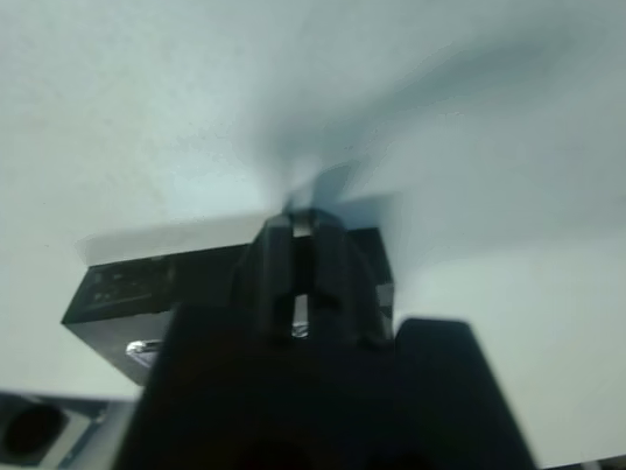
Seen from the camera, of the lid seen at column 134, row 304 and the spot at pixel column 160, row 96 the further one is the lid seen at column 134, row 304.
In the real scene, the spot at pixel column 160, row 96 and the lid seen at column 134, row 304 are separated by 7 centimeters, point to point.
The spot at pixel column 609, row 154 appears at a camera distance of 11 centimeters.
